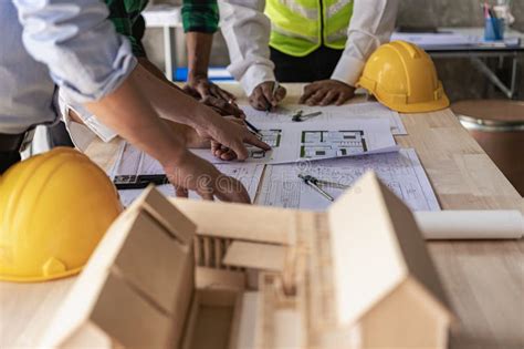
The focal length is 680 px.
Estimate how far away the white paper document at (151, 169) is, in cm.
144.0
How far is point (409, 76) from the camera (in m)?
1.851
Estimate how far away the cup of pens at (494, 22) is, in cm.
318.0
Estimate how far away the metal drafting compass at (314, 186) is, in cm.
133.9
